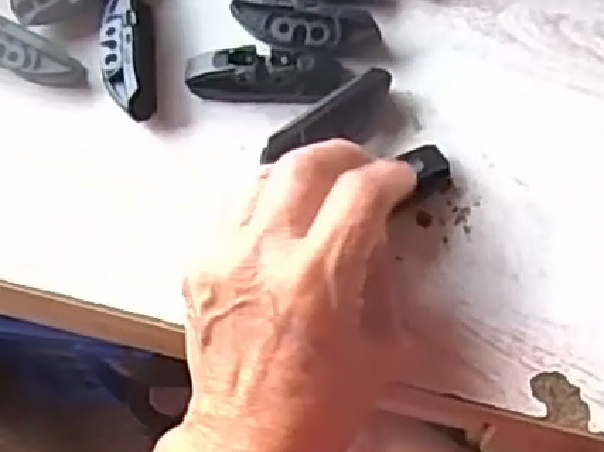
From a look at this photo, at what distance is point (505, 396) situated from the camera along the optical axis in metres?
0.359

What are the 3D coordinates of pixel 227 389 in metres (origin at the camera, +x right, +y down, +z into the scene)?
(-0.028, 0.062, 0.329)

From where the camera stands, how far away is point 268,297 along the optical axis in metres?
0.310

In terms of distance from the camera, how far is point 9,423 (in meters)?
1.103

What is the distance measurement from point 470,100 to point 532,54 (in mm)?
42

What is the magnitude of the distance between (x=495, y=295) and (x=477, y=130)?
0.267 feet

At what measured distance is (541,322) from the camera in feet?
1.228

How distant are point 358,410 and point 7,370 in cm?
83.4

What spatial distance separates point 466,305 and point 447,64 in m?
0.124

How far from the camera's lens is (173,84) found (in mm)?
420

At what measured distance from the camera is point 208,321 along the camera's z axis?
0.330m

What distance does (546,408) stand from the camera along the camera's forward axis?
356 millimetres

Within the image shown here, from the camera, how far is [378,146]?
406 millimetres

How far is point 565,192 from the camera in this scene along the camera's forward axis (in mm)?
400

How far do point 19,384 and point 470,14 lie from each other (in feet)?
2.707

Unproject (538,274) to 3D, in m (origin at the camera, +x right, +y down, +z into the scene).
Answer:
(0.105, 0.022, 0.384)

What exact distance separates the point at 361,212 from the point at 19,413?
895mm

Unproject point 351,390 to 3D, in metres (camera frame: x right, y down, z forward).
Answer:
(0.019, 0.062, 0.327)
